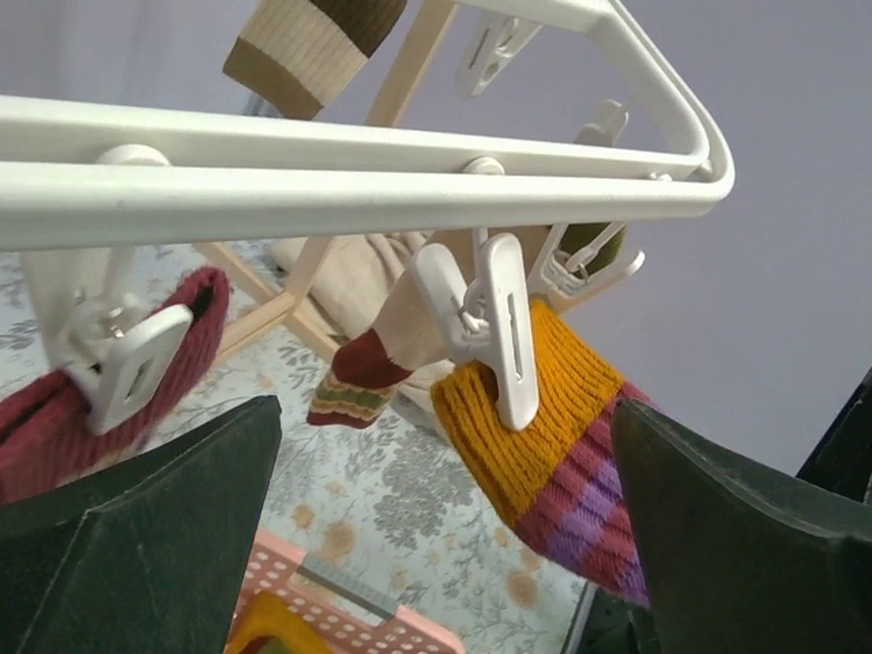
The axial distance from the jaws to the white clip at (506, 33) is 0.17 metres.
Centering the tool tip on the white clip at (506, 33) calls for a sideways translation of 0.02 metres to the right.
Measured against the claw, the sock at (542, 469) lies right.
